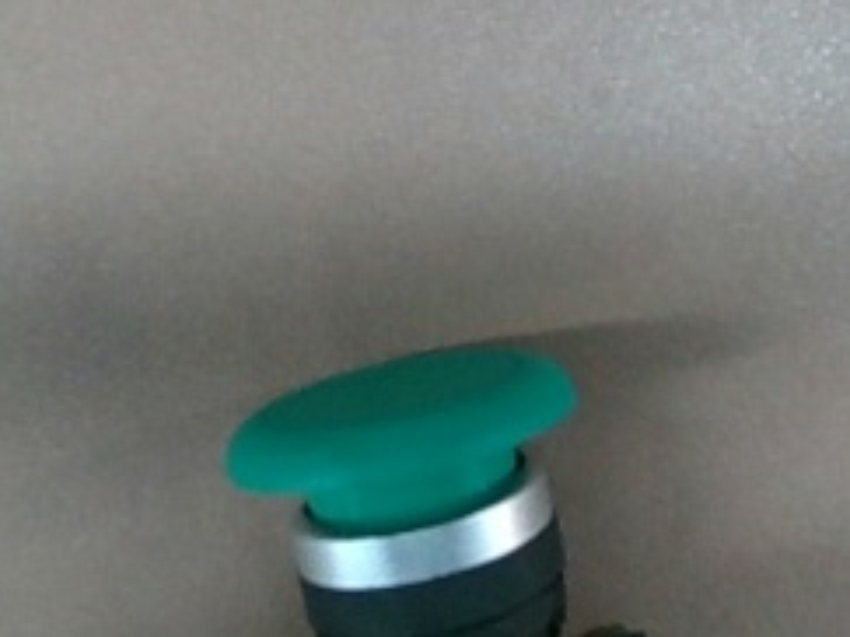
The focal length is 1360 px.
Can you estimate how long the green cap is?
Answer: Maybe 37 millimetres.
